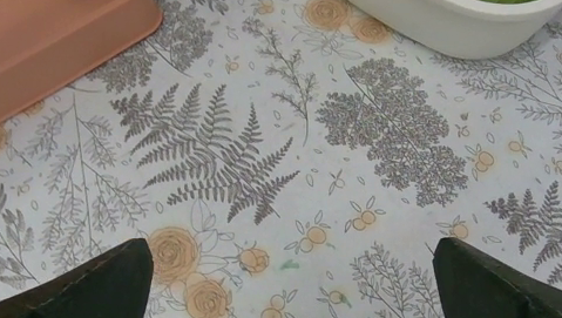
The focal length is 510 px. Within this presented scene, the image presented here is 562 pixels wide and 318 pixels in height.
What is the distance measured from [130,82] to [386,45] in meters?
0.205

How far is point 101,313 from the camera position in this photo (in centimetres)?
11.2

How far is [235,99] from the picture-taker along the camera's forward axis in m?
0.393

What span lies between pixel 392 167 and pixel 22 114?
0.284 meters

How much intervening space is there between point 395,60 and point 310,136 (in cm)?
9.7

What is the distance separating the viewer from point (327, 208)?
343 millimetres

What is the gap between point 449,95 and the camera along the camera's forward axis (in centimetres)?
38.2

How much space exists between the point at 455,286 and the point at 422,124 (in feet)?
0.839

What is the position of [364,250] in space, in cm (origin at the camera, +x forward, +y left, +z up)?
(32.7, -5.4, -6.0)

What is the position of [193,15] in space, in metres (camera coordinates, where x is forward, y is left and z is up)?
(0.439, 0.074, 0.121)

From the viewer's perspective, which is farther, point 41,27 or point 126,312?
point 41,27

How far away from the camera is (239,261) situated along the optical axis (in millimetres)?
329

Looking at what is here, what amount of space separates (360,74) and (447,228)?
5.44 inches

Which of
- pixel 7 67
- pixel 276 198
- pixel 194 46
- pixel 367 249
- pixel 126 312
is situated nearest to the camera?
pixel 126 312

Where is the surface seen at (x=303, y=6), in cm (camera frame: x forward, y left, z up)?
(43.6, -1.9, 12.8)

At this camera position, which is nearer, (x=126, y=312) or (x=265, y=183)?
(x=126, y=312)

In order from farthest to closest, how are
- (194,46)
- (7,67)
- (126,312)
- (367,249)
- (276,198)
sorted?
1. (194,46)
2. (7,67)
3. (276,198)
4. (367,249)
5. (126,312)

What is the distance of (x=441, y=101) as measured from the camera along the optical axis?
380 millimetres

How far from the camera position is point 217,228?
34.2 cm

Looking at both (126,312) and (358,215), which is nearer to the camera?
(126,312)

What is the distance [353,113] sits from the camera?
14.97 inches

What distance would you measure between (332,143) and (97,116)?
180 millimetres

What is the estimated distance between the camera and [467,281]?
121mm
